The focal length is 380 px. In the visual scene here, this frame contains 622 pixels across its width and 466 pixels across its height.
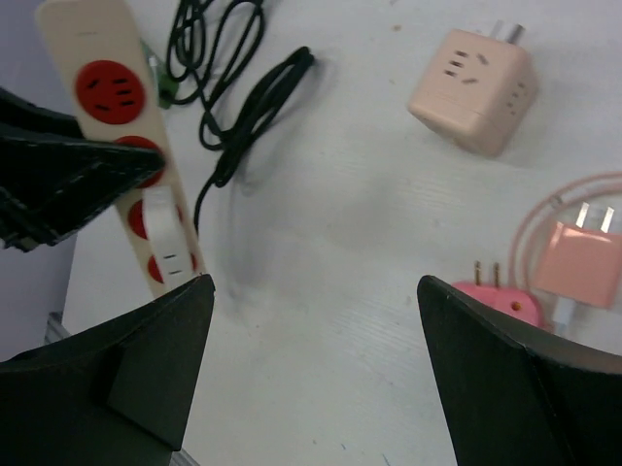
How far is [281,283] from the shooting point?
1.265 feet

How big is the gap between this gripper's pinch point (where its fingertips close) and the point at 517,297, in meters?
0.158

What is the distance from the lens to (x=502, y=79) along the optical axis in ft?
0.722

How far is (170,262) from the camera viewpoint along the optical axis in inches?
9.36

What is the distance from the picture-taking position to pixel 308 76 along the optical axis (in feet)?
1.259

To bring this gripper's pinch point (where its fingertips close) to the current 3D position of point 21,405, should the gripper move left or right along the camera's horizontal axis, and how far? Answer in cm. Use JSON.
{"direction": "left", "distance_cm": 4.1}

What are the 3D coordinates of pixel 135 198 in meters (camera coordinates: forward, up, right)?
(0.260, 0.028, -0.125)

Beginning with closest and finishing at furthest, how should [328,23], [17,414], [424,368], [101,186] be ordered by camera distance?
[17,414] → [101,186] → [424,368] → [328,23]

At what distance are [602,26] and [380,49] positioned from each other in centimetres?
16.1

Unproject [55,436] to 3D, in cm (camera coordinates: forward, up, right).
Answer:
(6.3, -3.3, -4.4)

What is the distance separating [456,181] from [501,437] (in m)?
0.232

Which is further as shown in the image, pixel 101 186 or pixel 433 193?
pixel 433 193

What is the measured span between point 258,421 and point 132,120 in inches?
12.19

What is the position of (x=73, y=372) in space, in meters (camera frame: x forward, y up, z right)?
(0.065, -0.023, -0.042)

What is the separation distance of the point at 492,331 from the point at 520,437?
2.3cm

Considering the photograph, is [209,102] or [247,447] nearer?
[247,447]

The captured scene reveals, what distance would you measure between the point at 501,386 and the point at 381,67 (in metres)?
0.312

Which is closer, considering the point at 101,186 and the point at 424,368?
the point at 101,186

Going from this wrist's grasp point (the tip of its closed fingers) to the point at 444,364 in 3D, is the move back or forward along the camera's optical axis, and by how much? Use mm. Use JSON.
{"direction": "back", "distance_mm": 30}

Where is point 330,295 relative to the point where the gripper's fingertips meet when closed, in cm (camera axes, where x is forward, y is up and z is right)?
(19.9, -3.4, 1.2)

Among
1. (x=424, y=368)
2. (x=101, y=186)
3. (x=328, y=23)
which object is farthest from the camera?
(x=328, y=23)

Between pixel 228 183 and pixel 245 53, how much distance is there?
152mm

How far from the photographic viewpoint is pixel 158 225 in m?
0.229

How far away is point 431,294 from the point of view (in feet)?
0.437

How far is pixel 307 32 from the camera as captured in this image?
0.389m

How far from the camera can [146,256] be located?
0.927 ft

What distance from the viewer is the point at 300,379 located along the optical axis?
14.25 inches
